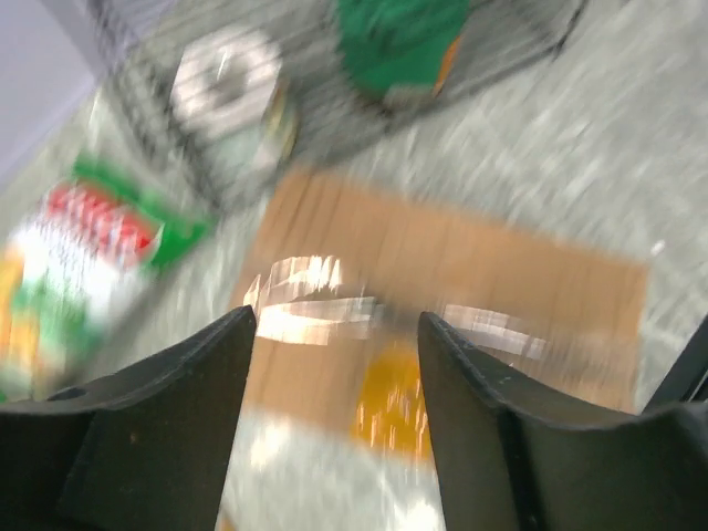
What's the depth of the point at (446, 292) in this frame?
0.267 metres
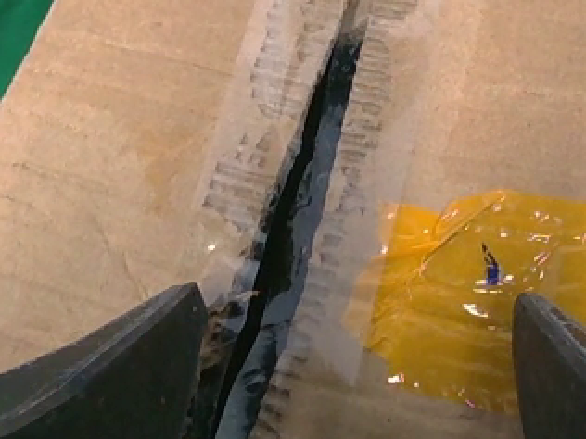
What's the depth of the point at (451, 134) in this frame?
0.156 metres
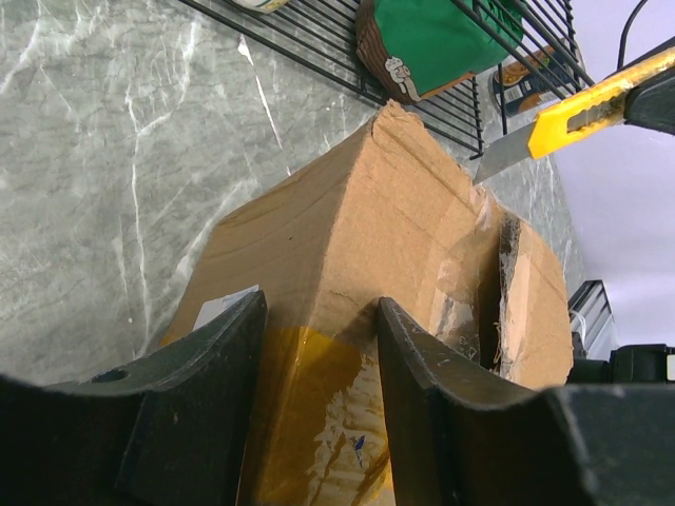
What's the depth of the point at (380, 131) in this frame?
0.155 metres
